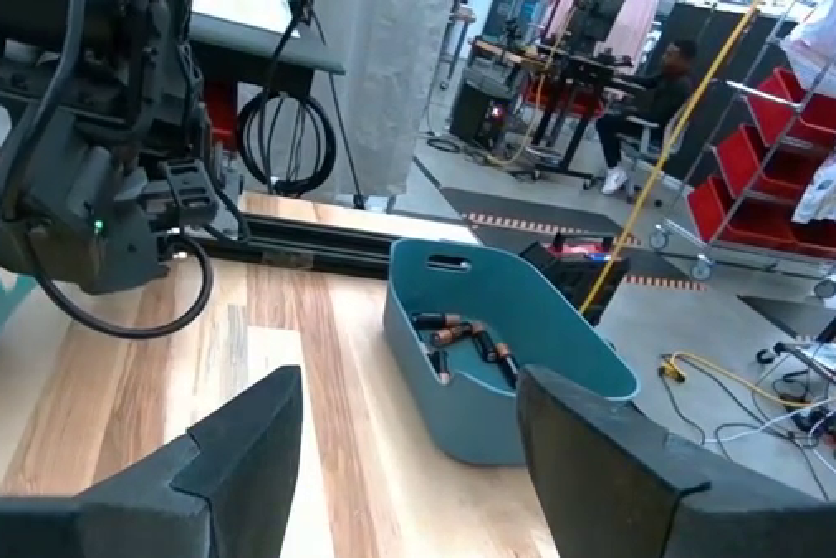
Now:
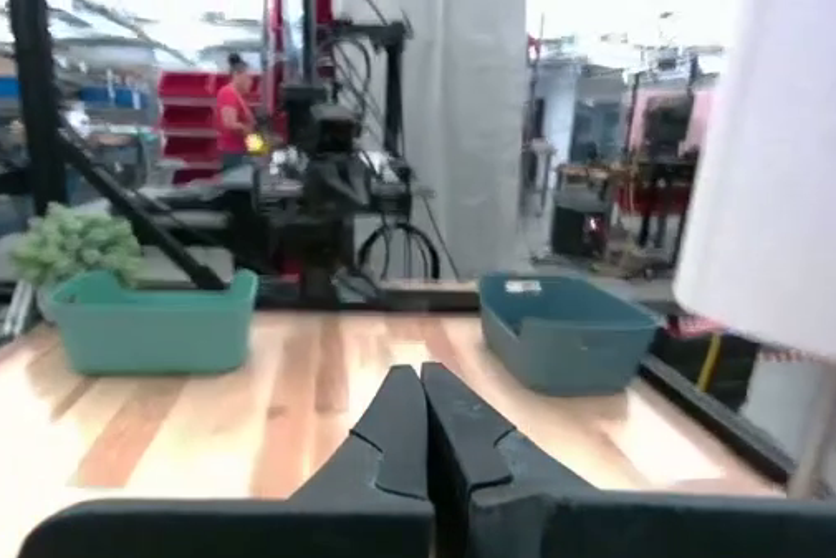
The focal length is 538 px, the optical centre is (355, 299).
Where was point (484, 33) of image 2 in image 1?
out of view
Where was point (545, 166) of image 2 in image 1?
[461, 34]
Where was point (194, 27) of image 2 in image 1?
out of view
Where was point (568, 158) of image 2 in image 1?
[484, 28]
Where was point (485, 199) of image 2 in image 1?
[397, 69]
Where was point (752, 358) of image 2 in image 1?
[615, 284]
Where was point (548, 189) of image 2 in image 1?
[459, 61]
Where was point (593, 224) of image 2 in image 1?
[496, 110]
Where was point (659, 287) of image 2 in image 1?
[542, 189]
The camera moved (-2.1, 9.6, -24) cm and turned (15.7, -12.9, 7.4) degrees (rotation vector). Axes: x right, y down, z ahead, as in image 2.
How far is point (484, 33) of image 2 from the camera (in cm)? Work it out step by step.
Match in image 1: out of view, so can't triangulate
Estimated depth ≈ 210.2 cm
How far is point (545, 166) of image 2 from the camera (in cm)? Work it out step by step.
Match in image 1: (461, 34)
Lens distortion: small
With the camera's turn undone = (461, 34) rotated by (-15.7, 12.9, -7.4) degrees = (553, 170)
Shift in x = 553 - 545 = 8 px, too small to triangulate
Estimated depth ≈ 464.0 cm
